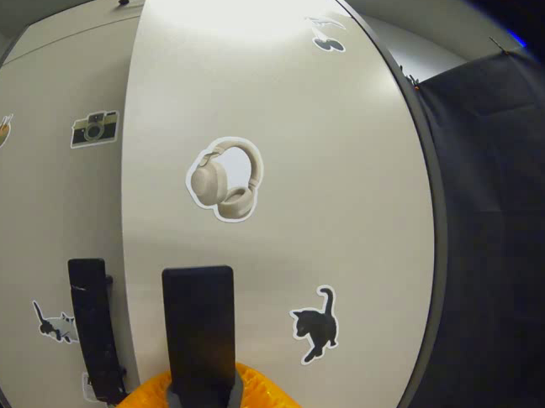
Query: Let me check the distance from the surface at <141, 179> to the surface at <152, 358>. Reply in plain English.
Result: Looks like 11.0cm.
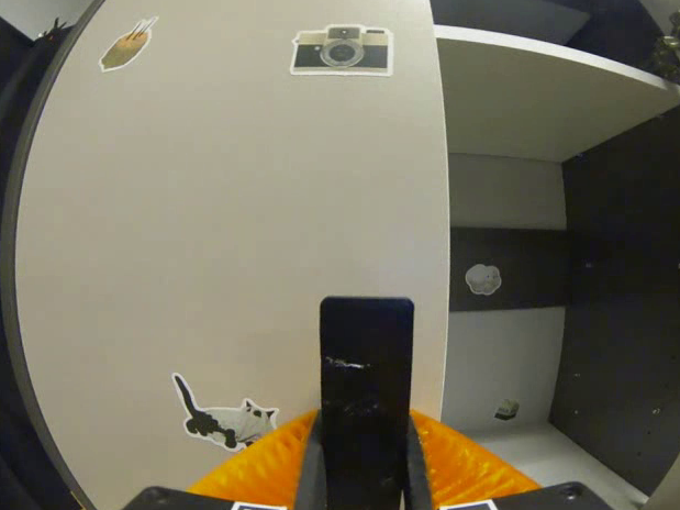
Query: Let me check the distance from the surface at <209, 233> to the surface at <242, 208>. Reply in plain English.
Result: Looks like 2.0cm.
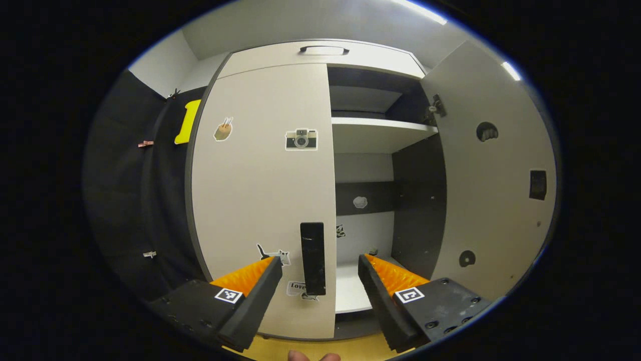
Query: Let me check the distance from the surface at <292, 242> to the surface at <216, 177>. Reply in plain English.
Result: Looks like 17.4cm.
